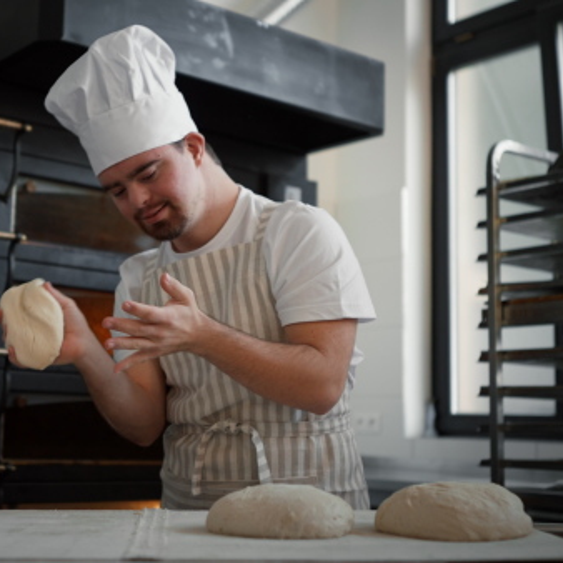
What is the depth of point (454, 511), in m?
1.100
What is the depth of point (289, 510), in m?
1.098
